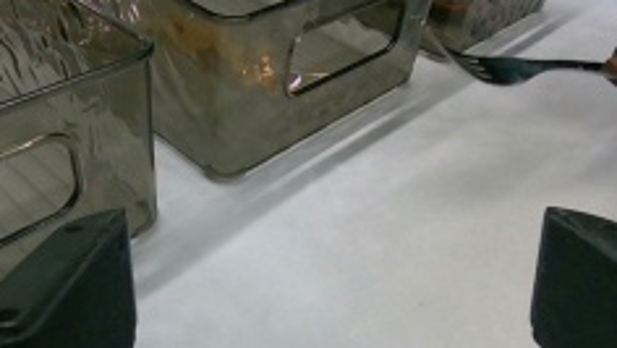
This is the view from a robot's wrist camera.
* **closer to camera (the spot at column 461, row 171 vs the spot at column 6, row 121):** the spot at column 6, row 121
* **the spot at column 461, row 171 to the spot at column 30, row 95 straight line:** 20 centimeters
* **estimated depth of the spot at column 189, row 270:** 21 centimeters
* **the spot at column 30, row 95 camera distance:** 15 centimeters
* **direct distance the spot at column 437, row 325–the spot at column 6, row 121:** 15 centimeters
